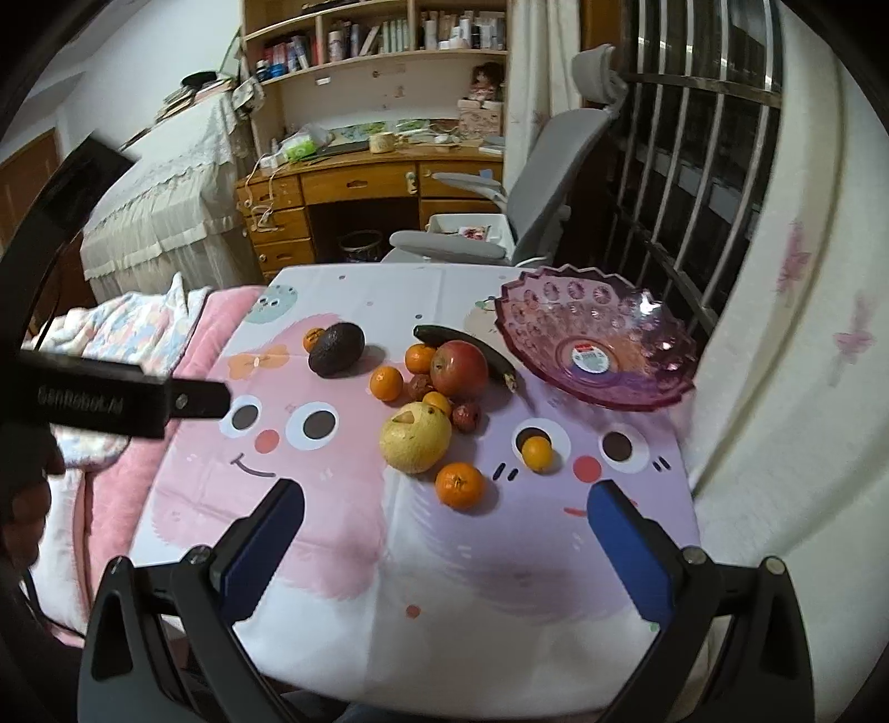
Which side of the avocado, right or left from the camera's view, is nearer to the dark green elongated fruit near <501, 370> for a hand to reach in?
A. left
B. right
Answer:
B. right
Suppose the picture is spun 180°: on which side of the dark green elongated fruit near <501, 370> does the avocado land, left or right?
A. right
B. left
Answer:
A. right
